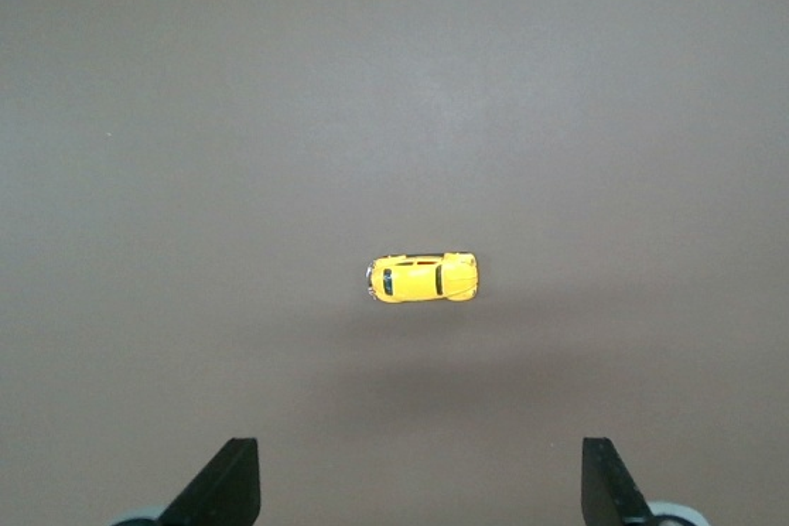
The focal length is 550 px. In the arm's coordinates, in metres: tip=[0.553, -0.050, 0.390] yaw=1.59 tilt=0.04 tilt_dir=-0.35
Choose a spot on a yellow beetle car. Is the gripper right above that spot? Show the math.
Yellow beetle car: pixel (444, 275)
Where the gripper would land: (452, 253)
Gap right in the image ≈ -0.007 m
Gap up in the image ≈ -0.018 m
Image right, in the arm's axes = (cos(yaw), sin(yaw)) = (cos(1.59), sin(1.59)) = (-0.019, 1.000)
Image up, in the arm's axes = (-sin(yaw), cos(yaw)) = (-1.000, -0.019)
Move = gap right × image right + gap up × image up = -0.007 × (-0.019, 1.000) + (-0.018) × (-1.000, -0.019) = (0.018, -0.007) m
New position = tip + move = (0.553, -0.050) + (0.018, -0.007) = (0.571, -0.057) m
Distance to move = √(0.018² + (-0.007)²) = 0.019 m
Lined up (within 0.02 m)? 0.019 < 0.02, so yes
